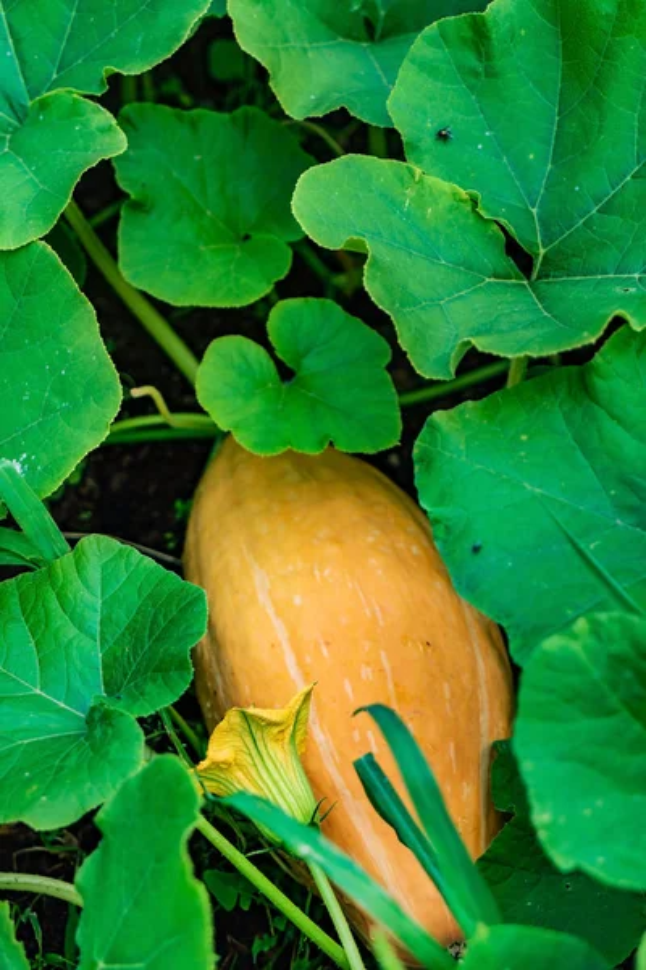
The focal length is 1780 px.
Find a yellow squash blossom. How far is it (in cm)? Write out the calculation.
Position in the image: (262, 757)
Endpoints: (212, 734), (309, 783)
Apparent size = sqrt((309 - 212)**2 + (783 - 734)**2) = 109 px
Physical size ~ 6.3 cm
Depth = focal length * physical size / apparent size = 1780 * 6.3 / 109 = 102.9 cm
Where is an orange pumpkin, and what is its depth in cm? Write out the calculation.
Position in the image: (346, 637)
Endpoints: (230, 438), (457, 933)
Apparent size = sqrt((457 - 230)**2 + (933 - 438)**2) = 545 px
Physical size ~ 34.6 cm
Depth = focal length * physical size / apparent size = 1780 * 34.6 / 545 = 113.0 cm
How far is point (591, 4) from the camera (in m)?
1.091
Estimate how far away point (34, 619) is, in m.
1.057
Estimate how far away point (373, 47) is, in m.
1.200
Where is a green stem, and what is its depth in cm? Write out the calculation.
Position in the image: (133, 296)
Endpoints: (67, 207), (194, 383)
Apparent size = sqrt((194 - 67)**2 + (383 - 207)**2) = 217 px
Physical size ~ 16.1 cm
Depth = focal length * physical size / apparent size = 1780 * 16.1 / 217 = 132.1 cm
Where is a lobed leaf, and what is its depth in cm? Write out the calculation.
Position in the image: (315, 388)
Endpoints: (197, 379), (393, 387)
Apparent size = sqrt((393 - 197)**2 + (387 - 379)**2) = 196 px
Physical size ~ 12.8 cm
Depth = focal length * physical size / apparent size = 1780 * 12.8 / 196 = 116.2 cm
